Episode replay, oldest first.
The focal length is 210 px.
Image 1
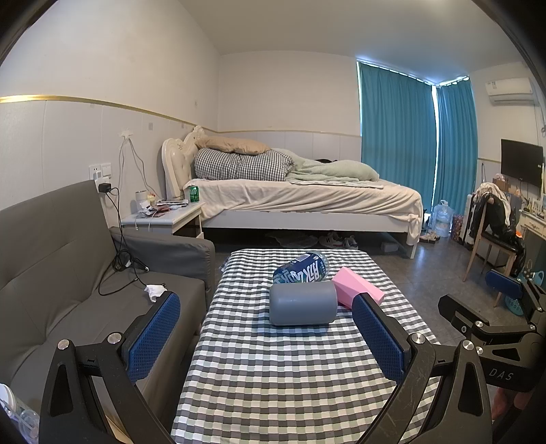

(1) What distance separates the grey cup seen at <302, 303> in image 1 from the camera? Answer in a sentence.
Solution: The range from the camera to the grey cup seen at <302, 303> in image 1 is 29.7 centimetres.
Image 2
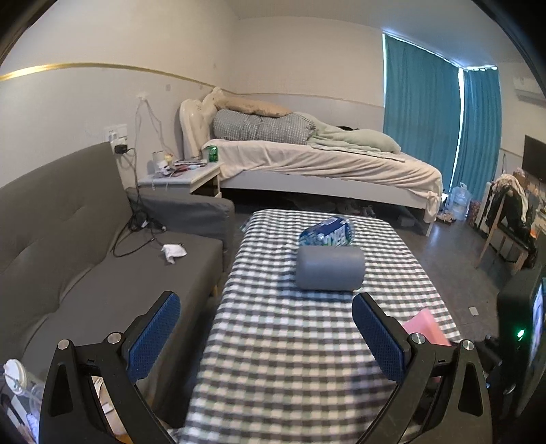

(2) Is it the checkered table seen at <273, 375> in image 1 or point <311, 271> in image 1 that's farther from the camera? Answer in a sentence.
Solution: Ranking the checkered table seen at <273, 375> in image 1 and point <311, 271> in image 1 by depth, the farther comes out as point <311, 271> in image 1.
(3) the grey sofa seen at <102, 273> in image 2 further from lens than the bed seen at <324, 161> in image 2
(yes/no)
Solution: No.
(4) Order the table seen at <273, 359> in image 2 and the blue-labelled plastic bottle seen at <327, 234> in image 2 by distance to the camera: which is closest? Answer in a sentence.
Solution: Checking the table seen at <273, 359> in image 2 against the blue-labelled plastic bottle seen at <327, 234> in image 2, the one with less depth is the table.
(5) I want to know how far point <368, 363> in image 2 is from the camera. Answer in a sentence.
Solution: The distance between the lens and point <368, 363> in image 2 is 20.5 centimetres.
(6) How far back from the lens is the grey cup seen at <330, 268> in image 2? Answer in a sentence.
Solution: In camera coordinates, the grey cup seen at <330, 268> in image 2 has a depth of 29.2 centimetres.
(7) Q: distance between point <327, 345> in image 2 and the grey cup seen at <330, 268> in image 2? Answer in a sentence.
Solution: The distance from point <327, 345> in image 2 to the grey cup seen at <330, 268> in image 2 is 11.0 centimetres.
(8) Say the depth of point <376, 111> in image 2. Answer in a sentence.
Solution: The scene depth at point <376, 111> in image 2 is 230.7 centimetres.
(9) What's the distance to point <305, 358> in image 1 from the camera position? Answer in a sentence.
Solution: The camera is separated from point <305, 358> in image 1 by 25.7 centimetres.
